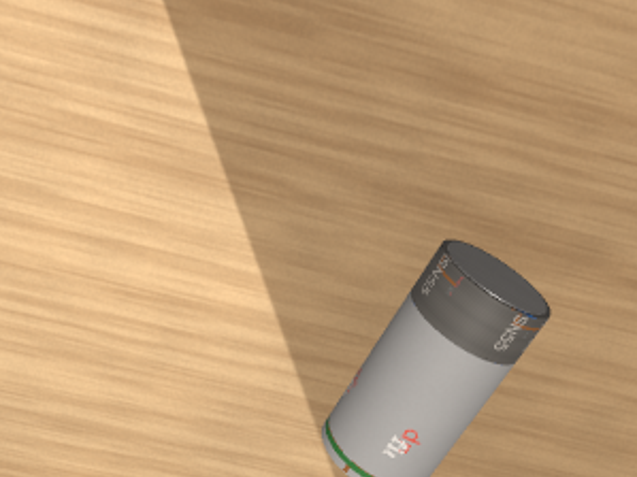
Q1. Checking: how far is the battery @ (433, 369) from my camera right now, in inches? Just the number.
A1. 5.9

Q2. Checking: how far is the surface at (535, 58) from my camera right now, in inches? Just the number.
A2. 6.1

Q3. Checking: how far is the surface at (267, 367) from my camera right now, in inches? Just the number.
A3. 7.2

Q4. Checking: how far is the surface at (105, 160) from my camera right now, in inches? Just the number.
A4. 6.9

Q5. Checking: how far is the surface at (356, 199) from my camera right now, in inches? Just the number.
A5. 6.6

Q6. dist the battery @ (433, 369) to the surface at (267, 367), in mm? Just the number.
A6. 48

